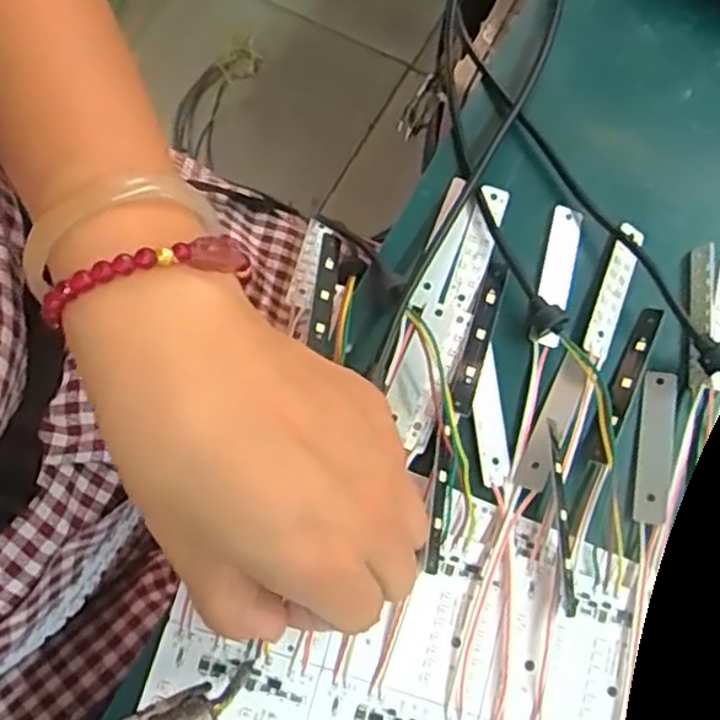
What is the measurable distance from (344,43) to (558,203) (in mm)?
942

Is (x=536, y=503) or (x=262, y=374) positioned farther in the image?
(x=536, y=503)

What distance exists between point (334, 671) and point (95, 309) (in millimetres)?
151

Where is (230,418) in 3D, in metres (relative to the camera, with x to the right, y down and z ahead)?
(-0.036, 0.016, 0.205)

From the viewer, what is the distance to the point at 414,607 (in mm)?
267

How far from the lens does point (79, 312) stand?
8.12 inches

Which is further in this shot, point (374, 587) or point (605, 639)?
point (605, 639)

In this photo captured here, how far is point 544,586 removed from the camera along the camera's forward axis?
270 millimetres

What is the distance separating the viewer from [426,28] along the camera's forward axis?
111.6 centimetres

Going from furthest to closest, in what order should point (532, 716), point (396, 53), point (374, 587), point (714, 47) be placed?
point (396, 53)
point (714, 47)
point (532, 716)
point (374, 587)

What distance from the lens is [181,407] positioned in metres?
0.202

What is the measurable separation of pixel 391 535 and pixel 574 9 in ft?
0.841

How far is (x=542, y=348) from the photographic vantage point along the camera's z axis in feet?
0.969

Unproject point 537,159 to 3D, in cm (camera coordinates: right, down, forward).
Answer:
(7.5, -8.5, 31.4)

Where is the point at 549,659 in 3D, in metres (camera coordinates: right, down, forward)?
(0.067, 0.106, 0.264)

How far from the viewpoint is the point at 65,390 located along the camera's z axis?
0.327 meters

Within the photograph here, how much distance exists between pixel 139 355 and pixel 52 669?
23.4 centimetres

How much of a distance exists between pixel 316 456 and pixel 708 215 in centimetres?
20.8

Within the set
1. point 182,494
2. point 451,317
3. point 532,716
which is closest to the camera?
point 182,494

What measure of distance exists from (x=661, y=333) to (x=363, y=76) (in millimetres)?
937

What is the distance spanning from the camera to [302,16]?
1155mm

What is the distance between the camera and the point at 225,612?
0.235 metres

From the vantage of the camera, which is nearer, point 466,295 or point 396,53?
point 466,295
